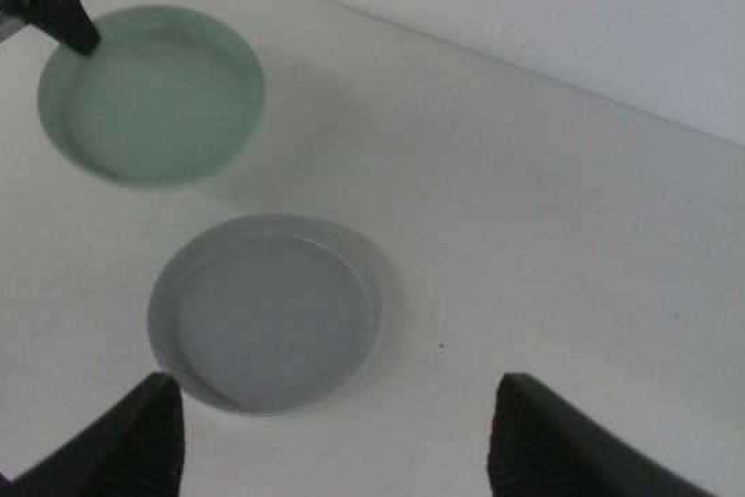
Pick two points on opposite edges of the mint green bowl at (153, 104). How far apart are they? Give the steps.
Actual size ≈ 18.5 cm
Edge pixels: (39, 95), (264, 95)
Size in the image = 264 - 39 = 225 px
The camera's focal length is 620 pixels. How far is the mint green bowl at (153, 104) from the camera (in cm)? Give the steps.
Depth = focal length * actual size / size in the image = 620 * 18.5 / 225 = 51.0 cm
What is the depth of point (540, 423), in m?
0.10
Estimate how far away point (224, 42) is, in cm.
56.1
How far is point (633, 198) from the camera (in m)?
0.55
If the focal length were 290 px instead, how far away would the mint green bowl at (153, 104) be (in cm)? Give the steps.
Depth = focal length * actual size / size in the image = 290 * 18.5 / 225 = 23.8 cm
